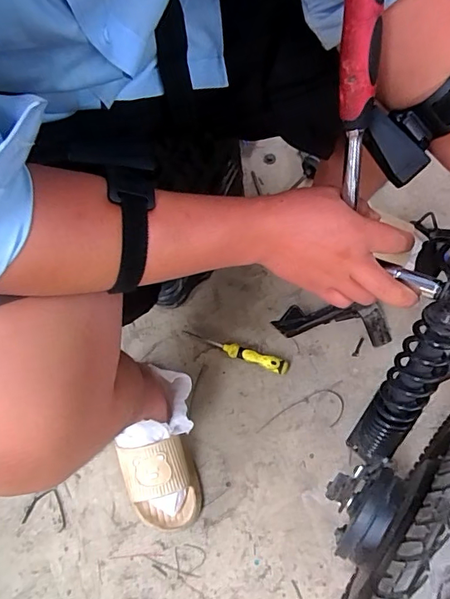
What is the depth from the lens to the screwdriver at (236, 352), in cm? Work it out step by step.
Edges: (184, 332), (288, 369)
True size across the view ≈ 21.1 cm
Apparent size = √((288 - 184)² + (369 - 332)²) = 110 px
Focal length ≈ 440 px
Depth = focal length × true size / apparent size = 440 × 21.1 / 110 = 84.4 cm
